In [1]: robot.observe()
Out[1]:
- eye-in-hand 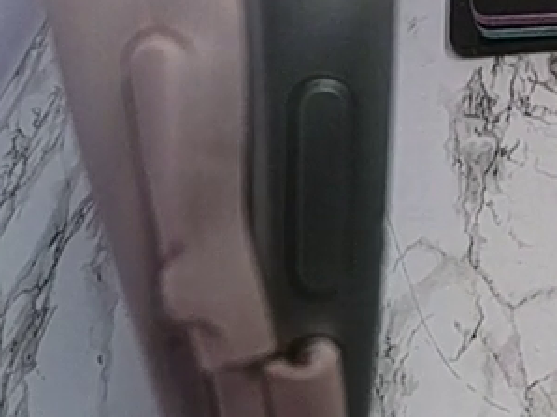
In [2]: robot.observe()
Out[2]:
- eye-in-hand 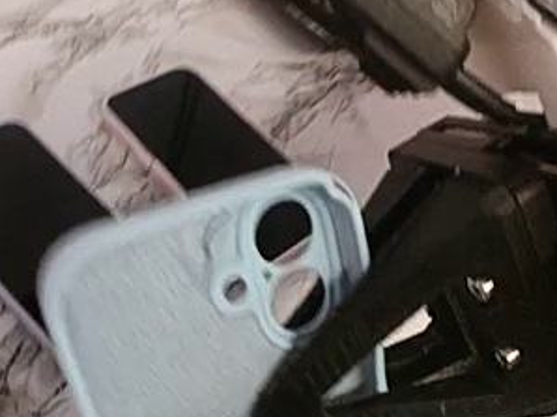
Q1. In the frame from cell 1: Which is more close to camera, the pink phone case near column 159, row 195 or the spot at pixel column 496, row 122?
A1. The pink phone case near column 159, row 195

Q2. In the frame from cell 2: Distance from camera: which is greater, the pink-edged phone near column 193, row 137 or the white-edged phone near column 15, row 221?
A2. The pink-edged phone

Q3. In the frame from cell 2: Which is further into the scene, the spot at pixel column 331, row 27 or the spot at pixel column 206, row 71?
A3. The spot at pixel column 206, row 71

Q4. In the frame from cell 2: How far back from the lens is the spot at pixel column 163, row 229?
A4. Roughly 13.3 cm

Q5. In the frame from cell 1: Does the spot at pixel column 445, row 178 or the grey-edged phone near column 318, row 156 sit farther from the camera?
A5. The spot at pixel column 445, row 178

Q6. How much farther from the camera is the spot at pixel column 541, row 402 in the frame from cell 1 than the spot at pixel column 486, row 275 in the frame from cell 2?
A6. 12.0 cm

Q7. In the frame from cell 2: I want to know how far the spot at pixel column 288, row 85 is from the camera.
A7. Roughly 44.8 cm

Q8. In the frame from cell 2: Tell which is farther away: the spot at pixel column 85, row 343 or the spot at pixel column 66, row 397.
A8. The spot at pixel column 66, row 397

